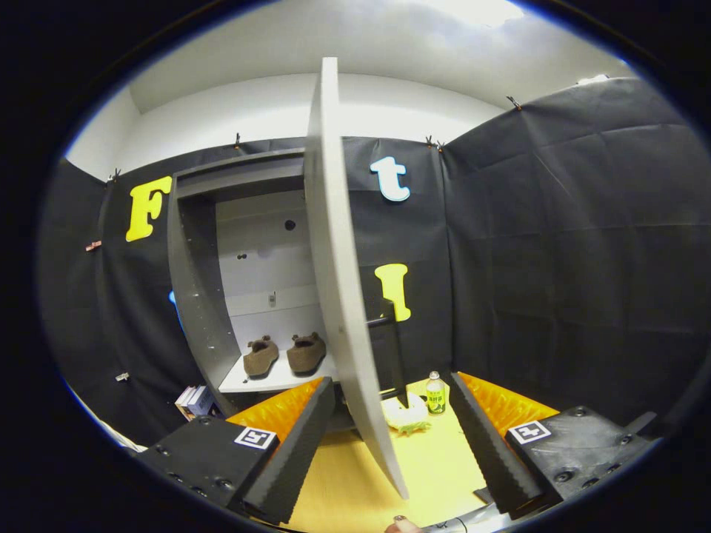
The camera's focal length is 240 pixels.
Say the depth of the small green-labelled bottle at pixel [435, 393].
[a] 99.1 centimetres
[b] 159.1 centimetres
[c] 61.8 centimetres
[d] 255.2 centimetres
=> [c]
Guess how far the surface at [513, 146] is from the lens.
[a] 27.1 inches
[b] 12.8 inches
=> [a]
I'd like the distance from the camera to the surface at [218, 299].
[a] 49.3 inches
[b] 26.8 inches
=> [b]
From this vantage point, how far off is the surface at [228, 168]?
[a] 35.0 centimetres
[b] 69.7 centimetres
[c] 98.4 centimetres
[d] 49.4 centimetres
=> [d]
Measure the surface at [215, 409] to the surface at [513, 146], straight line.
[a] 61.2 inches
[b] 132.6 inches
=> [a]
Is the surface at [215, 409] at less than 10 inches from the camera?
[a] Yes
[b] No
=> [b]
